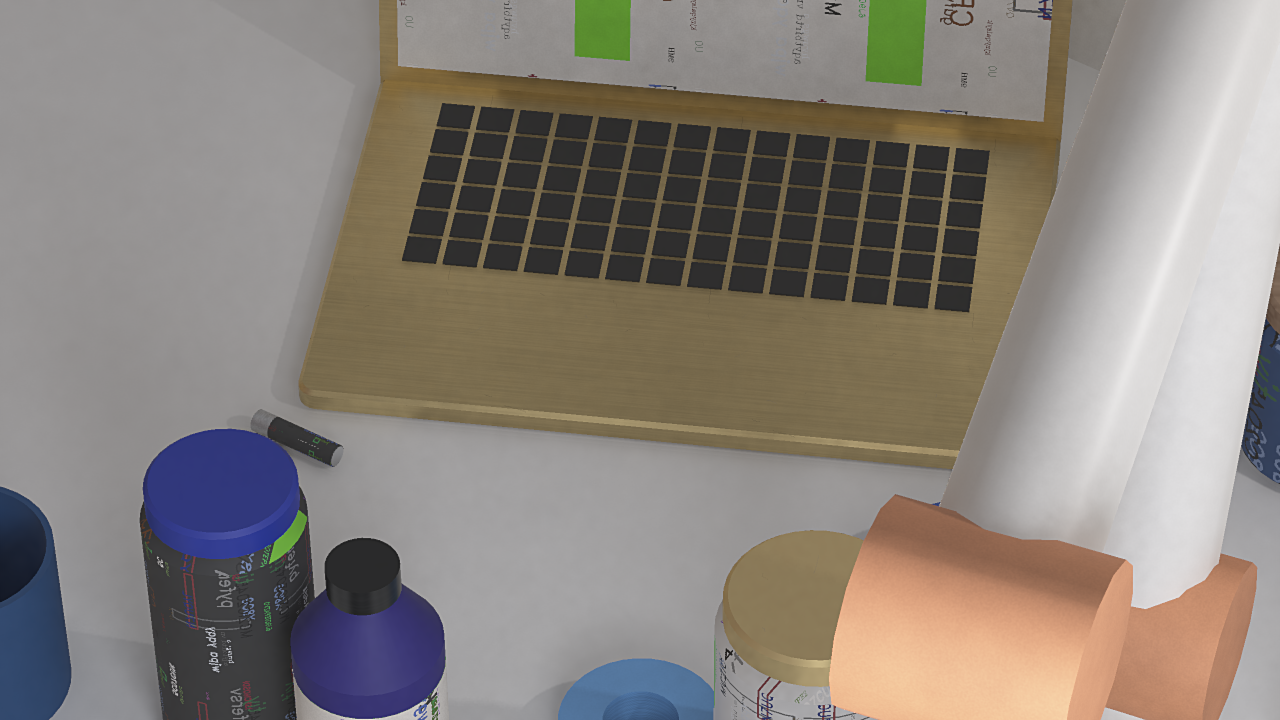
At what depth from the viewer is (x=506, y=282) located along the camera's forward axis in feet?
6.98

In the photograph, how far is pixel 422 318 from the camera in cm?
211.1

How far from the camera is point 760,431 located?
6.749 feet

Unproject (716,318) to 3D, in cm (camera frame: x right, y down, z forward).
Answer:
(3.5, -1.9, 210.9)

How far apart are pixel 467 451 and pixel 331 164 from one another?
20.5 cm

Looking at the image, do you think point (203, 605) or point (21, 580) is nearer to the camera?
point (203, 605)

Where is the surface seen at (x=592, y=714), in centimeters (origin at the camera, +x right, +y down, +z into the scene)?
(-2.0, 14.8, 192.8)

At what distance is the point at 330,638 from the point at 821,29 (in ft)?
1.59

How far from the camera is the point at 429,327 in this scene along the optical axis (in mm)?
2106

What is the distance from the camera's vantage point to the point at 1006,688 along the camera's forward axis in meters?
1.37

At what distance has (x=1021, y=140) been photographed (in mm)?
2196

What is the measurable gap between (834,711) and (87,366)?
472 millimetres

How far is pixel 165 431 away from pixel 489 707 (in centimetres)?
22.3

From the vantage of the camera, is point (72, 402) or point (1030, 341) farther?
point (72, 402)

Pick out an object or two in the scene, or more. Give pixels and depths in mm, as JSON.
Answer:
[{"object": "laptop", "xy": [695, 219], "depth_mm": 2158}]

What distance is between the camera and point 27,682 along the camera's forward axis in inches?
75.89

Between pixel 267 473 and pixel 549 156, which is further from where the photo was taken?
pixel 549 156

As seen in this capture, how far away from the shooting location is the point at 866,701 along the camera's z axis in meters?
1.39
